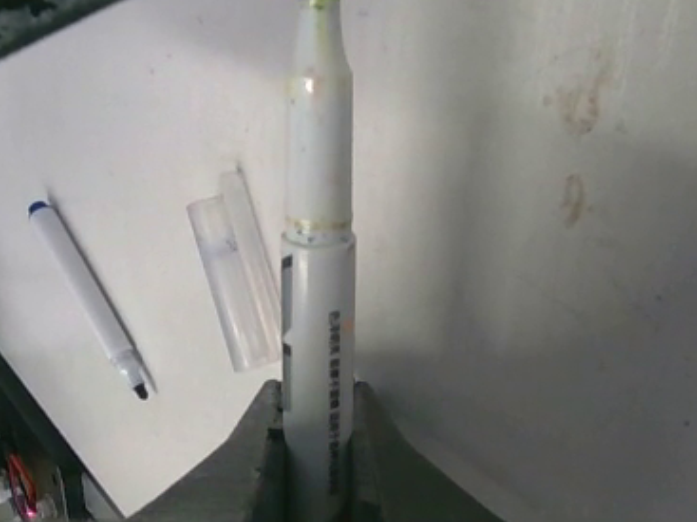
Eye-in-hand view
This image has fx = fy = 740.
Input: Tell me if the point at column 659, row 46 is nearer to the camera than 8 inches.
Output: yes
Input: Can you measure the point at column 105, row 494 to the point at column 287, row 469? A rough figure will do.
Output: 9 inches
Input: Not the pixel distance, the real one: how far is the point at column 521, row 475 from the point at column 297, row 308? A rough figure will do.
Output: 2 inches
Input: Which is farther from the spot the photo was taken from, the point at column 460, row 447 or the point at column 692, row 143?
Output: the point at column 460, row 447
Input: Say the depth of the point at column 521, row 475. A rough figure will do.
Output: 5 inches
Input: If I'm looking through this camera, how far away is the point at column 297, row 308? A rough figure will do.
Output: 4 inches
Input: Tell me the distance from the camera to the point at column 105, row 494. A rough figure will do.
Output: 12 inches
